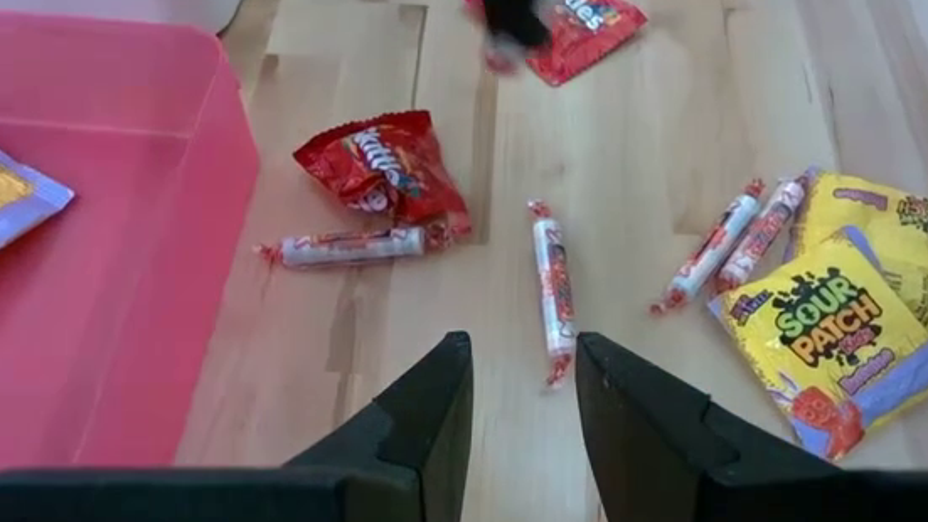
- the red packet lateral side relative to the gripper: left
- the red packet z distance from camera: 0.249m
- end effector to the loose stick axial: 0.126m
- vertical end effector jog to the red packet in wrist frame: 0.011m up
